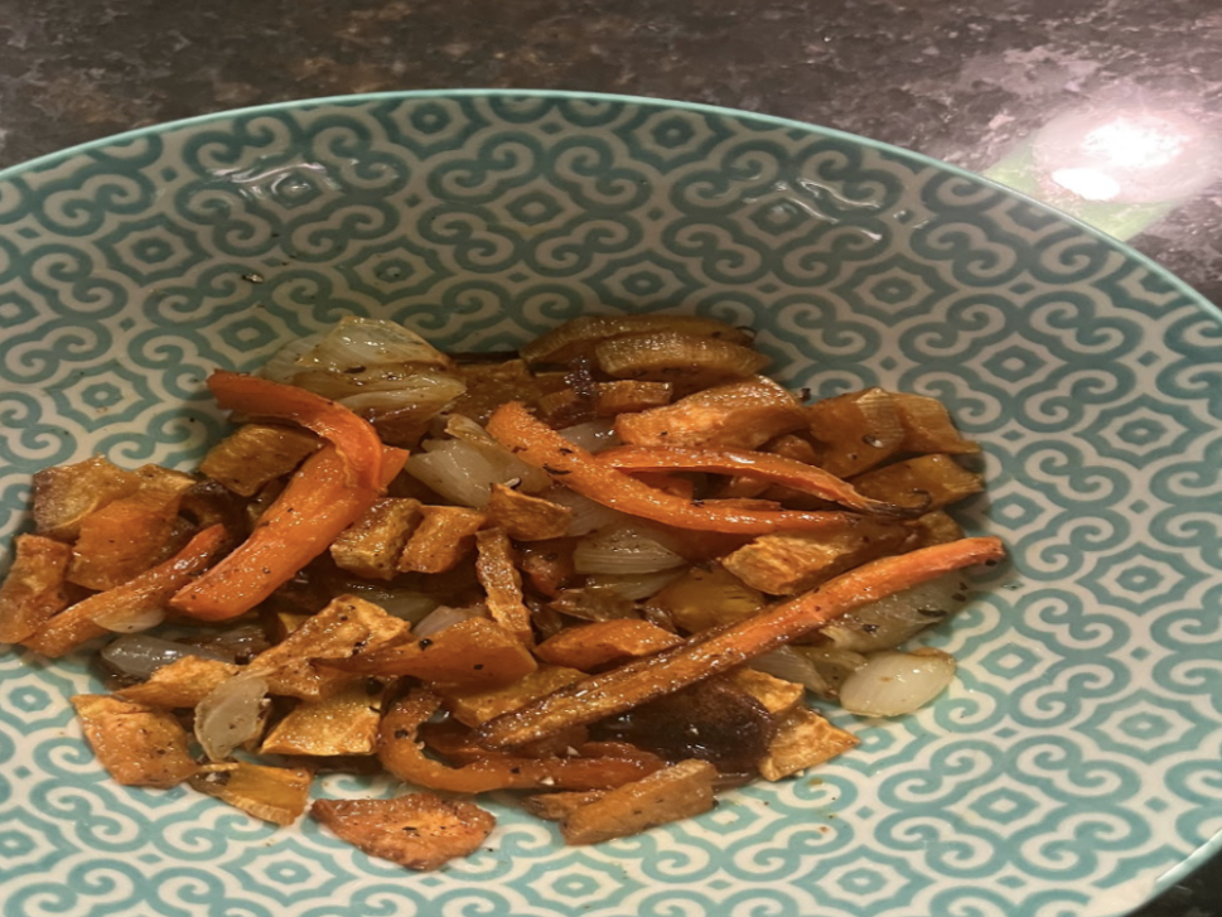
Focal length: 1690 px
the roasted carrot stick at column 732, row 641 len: 9.1cm
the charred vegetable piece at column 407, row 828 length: 2.8cm
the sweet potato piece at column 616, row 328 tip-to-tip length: 4.1cm
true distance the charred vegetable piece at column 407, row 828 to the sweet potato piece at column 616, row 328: 10.2cm
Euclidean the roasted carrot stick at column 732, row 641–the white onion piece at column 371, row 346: 8.4cm
